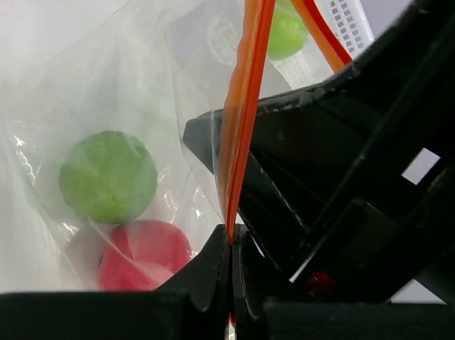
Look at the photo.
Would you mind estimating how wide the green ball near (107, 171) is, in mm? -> 93 mm
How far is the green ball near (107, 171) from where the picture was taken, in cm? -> 31.1 cm
